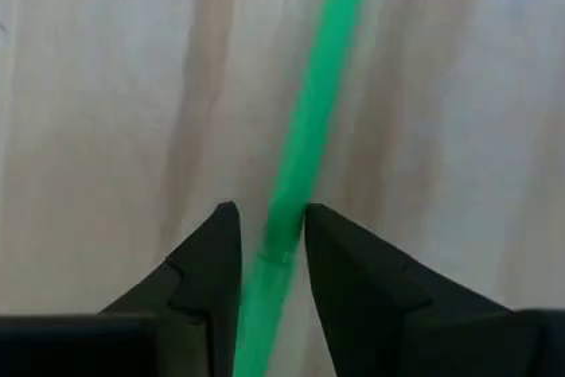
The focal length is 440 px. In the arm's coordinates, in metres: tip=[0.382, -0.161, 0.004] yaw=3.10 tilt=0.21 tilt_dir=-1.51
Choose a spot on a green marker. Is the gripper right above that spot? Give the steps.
Green marker: pixel (306, 139)
Where the gripper would land: (267, 213)
Error right in the image ≈ 0.010 m
Error up in the image ≈ 0.019 m
Image right, in the arm's axes = (cos(yaw), sin(yaw)) = (cos(3.10), sin(3.10)) = (-0.999, 0.042)
Image up, in the arm's axes = (-sin(yaw), cos(yaw)) = (-0.042, -0.999)
Move = error right × image right + error up × image up = 0.010 × (-0.999, 0.042) + 0.019 × (-0.042, -0.999) = (-0.011, -0.019) m
Target = tip + move = (0.382, -0.161) + (-0.011, -0.019) = (0.371, -0.180) m
Length of the move = √((-0.011)² + (-0.019)²) = 0.022 m
Lined up (within 0.02 m)? 0.022 ≥ 0.02, so no
